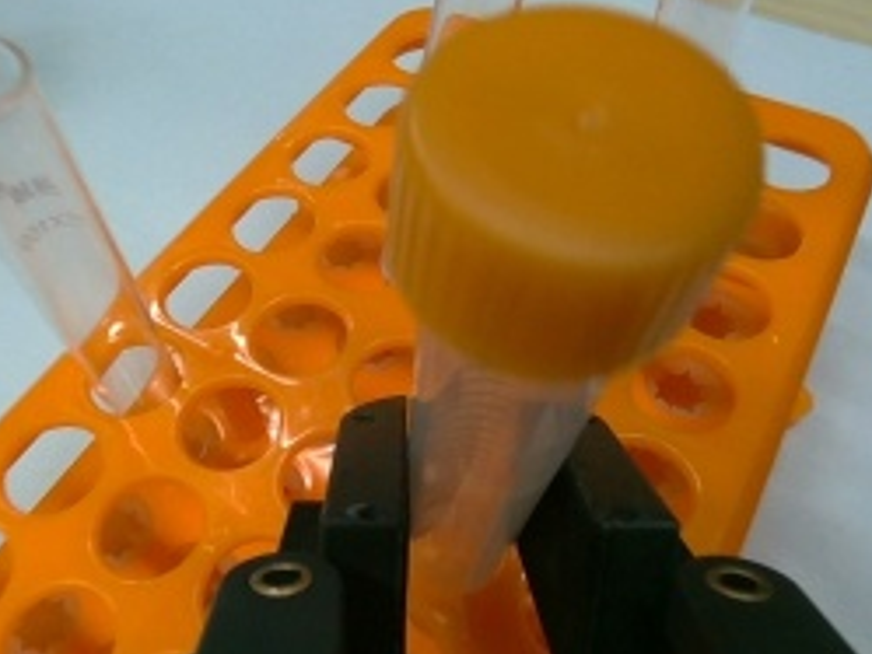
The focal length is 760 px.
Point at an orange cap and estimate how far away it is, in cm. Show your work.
Pixel: (576, 166)
Edges: (405, 112), (715, 267)
Apparent span = sqrt((715 - 405)**2 + (267 - 112)**2) = 347 px
Real span ~ 1.8 cm
Distance = focal length * real span / apparent span = 760 * 1.8 / 347 = 3.9 cm
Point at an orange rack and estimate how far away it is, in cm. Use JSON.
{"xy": [47, 571], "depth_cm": 12.2}
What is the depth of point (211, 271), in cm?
17.2
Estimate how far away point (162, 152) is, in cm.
24.9
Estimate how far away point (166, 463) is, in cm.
13.2
